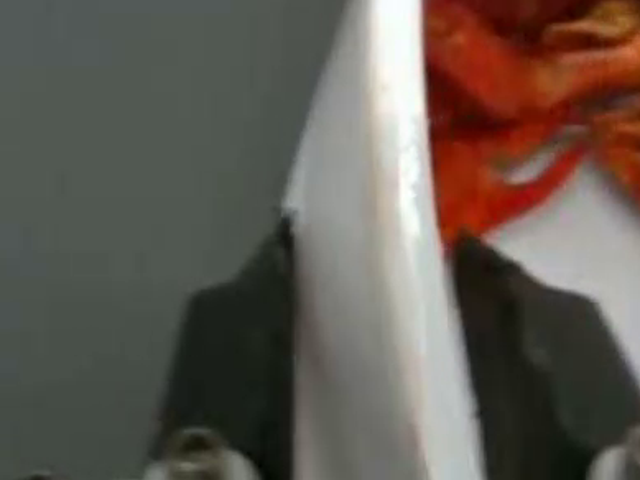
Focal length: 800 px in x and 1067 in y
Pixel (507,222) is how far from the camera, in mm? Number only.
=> 176
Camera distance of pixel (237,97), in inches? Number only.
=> 7.4
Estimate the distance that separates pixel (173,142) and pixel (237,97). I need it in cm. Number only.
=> 1.9
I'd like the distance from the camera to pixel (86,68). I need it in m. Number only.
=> 0.173
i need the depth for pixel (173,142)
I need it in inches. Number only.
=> 7.0
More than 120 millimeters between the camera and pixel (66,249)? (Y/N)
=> Y
